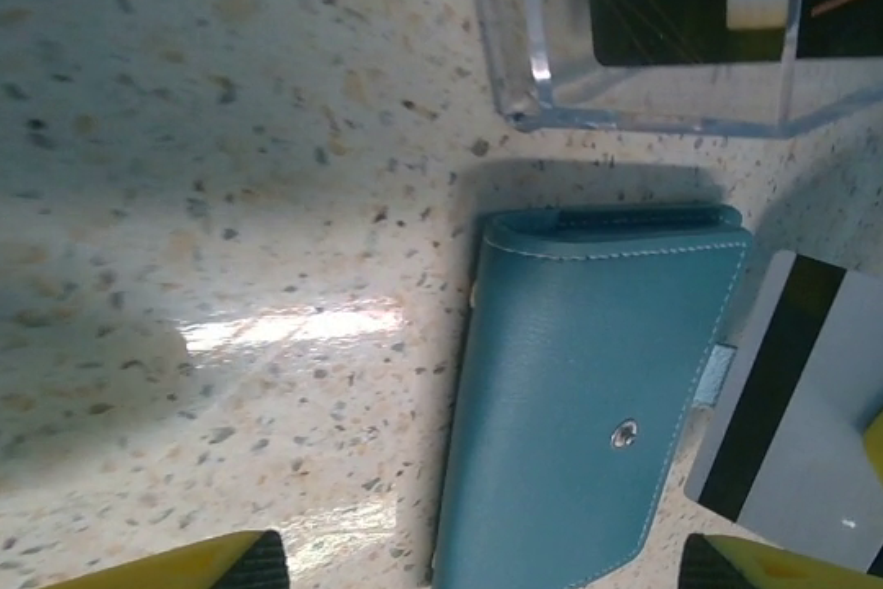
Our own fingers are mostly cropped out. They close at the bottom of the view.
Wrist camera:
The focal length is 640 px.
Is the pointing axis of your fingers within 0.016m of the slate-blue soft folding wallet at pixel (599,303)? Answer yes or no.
no

